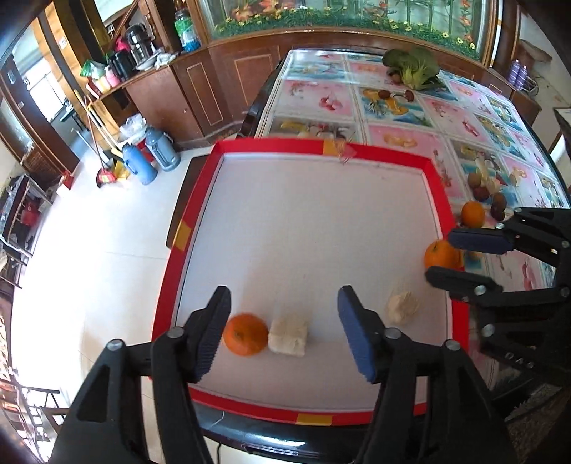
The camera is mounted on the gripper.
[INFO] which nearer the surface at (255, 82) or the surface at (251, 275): surface at (251, 275)
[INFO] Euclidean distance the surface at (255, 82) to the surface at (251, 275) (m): 1.359
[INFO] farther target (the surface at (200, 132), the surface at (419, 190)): surface at (200, 132)
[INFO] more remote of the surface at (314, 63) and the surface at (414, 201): surface at (314, 63)
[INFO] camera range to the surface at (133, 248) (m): 1.136
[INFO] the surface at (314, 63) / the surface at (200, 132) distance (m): 1.157
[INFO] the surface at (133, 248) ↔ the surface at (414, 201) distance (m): 1.424
